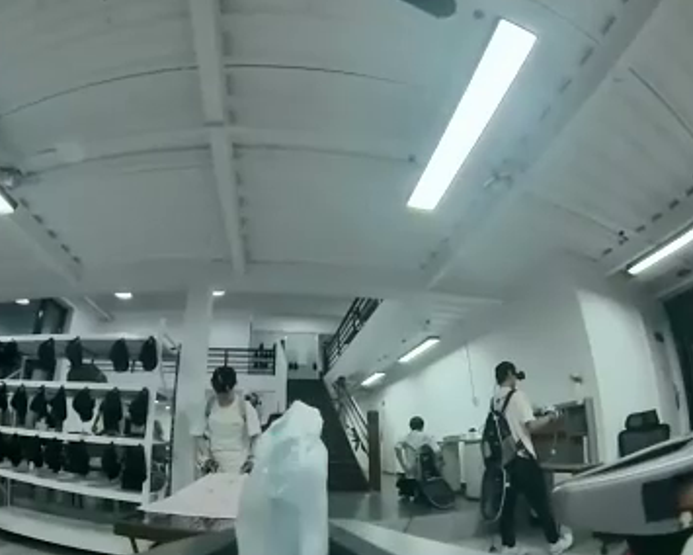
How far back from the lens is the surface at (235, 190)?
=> It's 208.4 cm away.
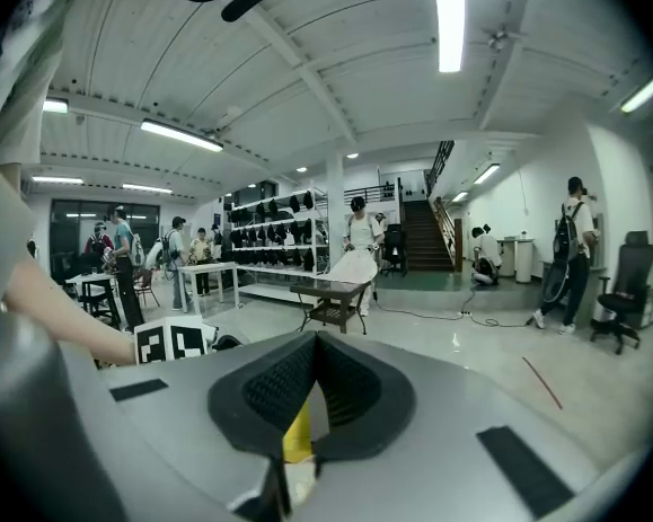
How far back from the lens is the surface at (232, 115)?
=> It's 140.3 cm away.
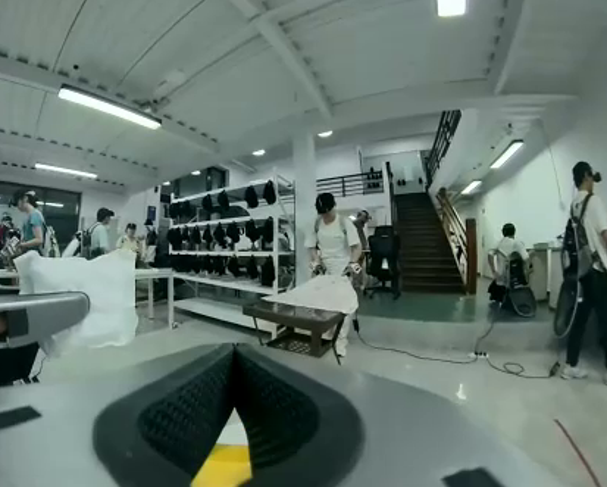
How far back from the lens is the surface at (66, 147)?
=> It's 219.2 cm away.
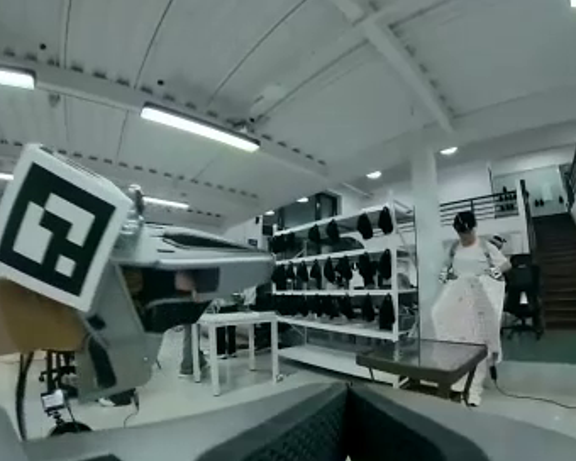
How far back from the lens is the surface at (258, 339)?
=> It's 391.2 cm away.
